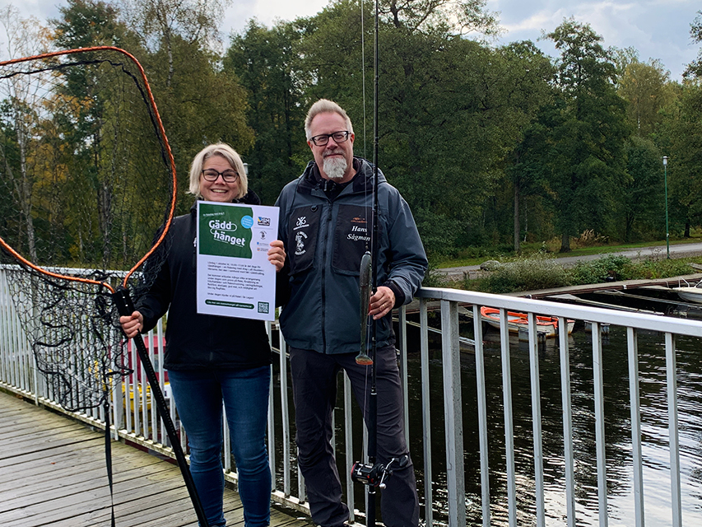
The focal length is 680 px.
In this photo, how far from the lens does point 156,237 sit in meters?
2.41

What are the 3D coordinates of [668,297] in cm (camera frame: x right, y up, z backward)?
(1206, -130, -2527)

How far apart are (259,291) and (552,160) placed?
37016mm

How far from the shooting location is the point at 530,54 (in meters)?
36.7

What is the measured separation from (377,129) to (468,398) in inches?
502

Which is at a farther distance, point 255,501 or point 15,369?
point 15,369

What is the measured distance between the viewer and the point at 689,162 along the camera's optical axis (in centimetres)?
3192

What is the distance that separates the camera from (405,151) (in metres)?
26.8

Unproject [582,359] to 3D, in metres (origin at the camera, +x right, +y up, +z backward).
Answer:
(6.54, -2.71, -18.95)

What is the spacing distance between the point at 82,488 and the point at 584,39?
3832cm

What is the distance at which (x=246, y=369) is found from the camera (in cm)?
250

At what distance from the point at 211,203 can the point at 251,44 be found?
35.1m

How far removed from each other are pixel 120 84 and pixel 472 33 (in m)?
26.4

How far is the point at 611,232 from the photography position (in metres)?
43.2

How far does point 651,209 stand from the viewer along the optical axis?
43585mm

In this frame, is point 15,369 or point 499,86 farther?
point 499,86

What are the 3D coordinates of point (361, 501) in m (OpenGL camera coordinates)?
(0.18, -3.84, -11.02)

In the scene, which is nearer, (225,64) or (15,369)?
(15,369)

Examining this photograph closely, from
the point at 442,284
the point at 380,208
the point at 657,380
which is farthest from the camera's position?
the point at 442,284

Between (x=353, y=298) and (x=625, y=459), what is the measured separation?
10.9 metres

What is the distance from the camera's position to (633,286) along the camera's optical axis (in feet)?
82.5

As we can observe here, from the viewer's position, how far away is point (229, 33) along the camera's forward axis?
103 feet

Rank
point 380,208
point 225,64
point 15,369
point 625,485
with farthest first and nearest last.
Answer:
point 225,64, point 625,485, point 15,369, point 380,208
